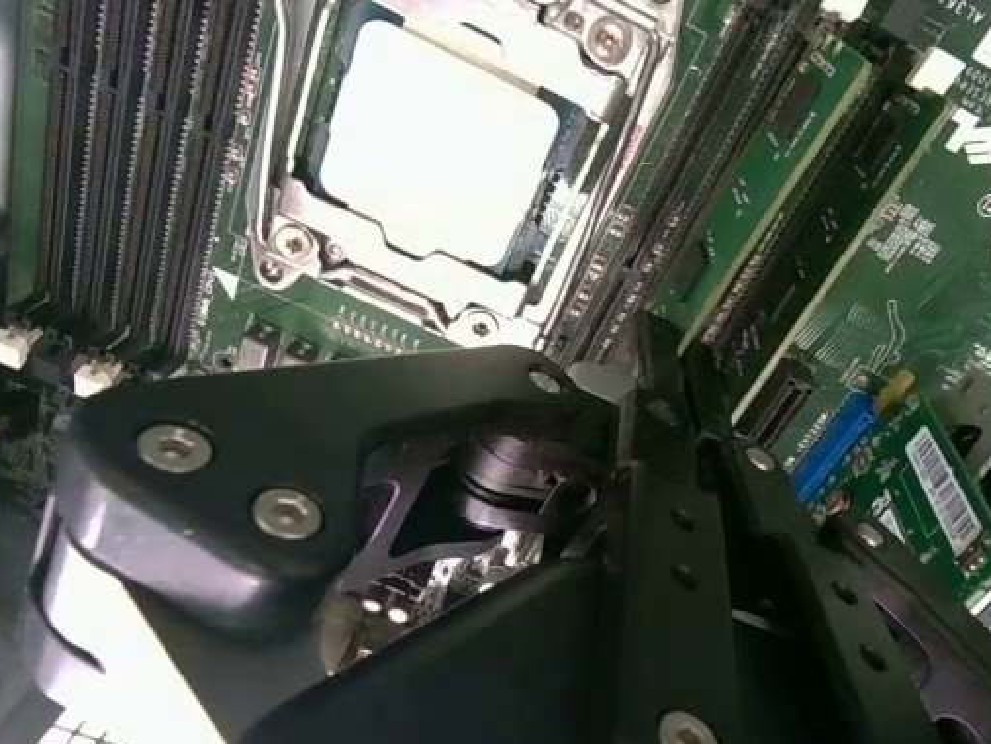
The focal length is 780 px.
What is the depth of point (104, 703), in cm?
7.6
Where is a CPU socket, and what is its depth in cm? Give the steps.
Pixel: (465, 102)
Edges: (265, 115), (632, 160)
Size in the image = √((632 − 265)² + (160 − 115)²) = 370 px
Physical size ≈ 7.8 cm
Depth = focal length × physical size ÷ size in the image = 780 × 7.8 ÷ 370 = 16.4 cm
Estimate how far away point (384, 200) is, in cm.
16.9
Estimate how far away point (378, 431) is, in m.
0.090
